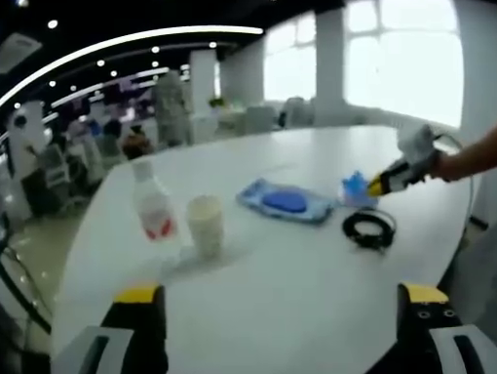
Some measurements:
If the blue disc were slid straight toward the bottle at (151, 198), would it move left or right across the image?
left
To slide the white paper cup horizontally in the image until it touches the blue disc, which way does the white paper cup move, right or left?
right
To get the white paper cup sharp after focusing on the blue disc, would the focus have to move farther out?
no
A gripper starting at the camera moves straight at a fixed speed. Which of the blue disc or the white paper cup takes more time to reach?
the blue disc
